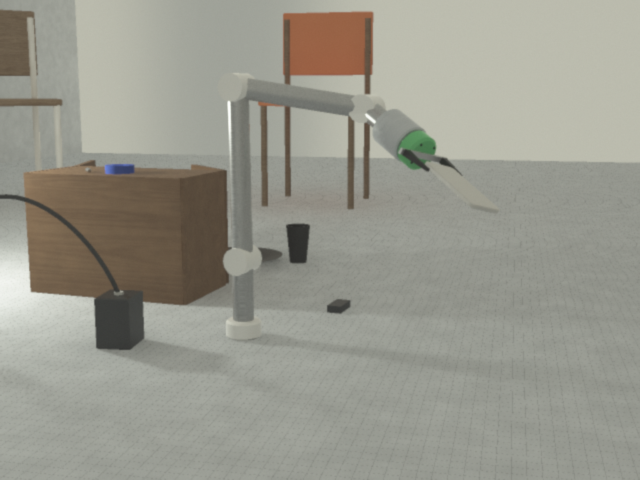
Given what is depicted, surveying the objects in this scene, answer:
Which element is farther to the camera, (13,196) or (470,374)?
(13,196)

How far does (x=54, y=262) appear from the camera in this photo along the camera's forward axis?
6.512ft

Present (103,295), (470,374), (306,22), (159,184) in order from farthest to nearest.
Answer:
(306,22)
(159,184)
(103,295)
(470,374)

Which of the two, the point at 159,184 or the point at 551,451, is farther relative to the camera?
the point at 159,184

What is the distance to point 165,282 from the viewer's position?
74.73 inches

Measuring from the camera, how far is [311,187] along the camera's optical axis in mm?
4355

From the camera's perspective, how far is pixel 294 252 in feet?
7.749

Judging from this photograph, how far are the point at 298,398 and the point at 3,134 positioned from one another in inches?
205.69

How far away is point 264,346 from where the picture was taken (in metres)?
1.584

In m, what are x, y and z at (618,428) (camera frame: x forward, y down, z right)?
(1.195, 0.272, 0.430)

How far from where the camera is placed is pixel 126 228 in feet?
6.257

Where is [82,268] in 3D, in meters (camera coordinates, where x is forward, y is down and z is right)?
(1.963, 0.067, -0.562)

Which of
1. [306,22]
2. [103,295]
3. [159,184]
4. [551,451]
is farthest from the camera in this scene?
[306,22]

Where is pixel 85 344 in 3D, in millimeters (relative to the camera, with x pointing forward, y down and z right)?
(1596, 201, -451)

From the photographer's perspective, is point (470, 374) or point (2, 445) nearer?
point (2, 445)

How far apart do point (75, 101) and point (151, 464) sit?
20.494 feet

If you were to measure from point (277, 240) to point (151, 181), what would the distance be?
92.5cm

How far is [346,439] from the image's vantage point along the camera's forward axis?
1.155 meters

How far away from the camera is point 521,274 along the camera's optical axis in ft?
7.313

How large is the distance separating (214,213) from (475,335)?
71.5cm

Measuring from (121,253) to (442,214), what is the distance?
68.28 inches

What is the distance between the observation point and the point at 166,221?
1872 mm

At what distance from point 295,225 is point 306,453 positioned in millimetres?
1337
